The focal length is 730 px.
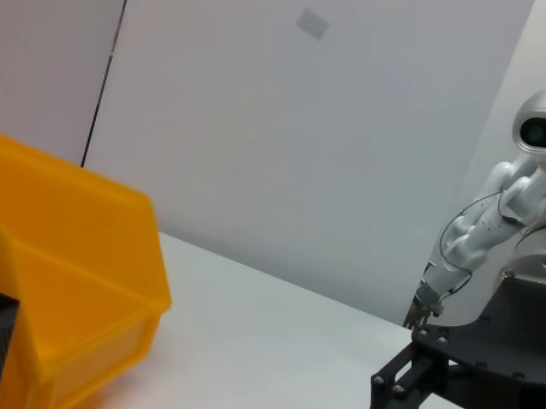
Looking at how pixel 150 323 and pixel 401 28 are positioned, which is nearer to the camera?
pixel 150 323

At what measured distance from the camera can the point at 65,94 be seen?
2.417 ft

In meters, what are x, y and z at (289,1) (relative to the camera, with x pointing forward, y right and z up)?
(0.755, 0.017, 0.206)

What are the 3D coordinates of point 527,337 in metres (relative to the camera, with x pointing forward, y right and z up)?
(0.403, 0.141, -0.074)

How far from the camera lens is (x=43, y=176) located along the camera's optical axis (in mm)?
467

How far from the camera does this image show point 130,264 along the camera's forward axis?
45.9cm

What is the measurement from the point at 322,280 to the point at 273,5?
0.971 feet

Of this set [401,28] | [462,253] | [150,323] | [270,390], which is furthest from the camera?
[462,253]

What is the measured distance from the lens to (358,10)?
0.747 metres

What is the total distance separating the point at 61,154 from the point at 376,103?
0.331 metres

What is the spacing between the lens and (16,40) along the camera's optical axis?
0.626m

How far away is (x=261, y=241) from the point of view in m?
0.808

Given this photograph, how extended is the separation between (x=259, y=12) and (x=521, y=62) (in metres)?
1.802

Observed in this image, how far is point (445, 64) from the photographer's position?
0.745 m

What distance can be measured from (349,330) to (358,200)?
15.4cm

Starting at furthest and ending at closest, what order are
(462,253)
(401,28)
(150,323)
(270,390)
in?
(462,253) → (401,28) → (270,390) → (150,323)

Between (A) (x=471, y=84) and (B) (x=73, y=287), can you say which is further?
(A) (x=471, y=84)

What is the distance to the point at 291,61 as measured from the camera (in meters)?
0.767

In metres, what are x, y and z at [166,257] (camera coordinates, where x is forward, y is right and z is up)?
(0.736, -0.107, -0.053)

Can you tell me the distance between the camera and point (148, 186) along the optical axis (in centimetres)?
81.5

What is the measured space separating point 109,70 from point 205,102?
0.355ft

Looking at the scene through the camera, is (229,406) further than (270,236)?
No

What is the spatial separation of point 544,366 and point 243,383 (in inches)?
8.85
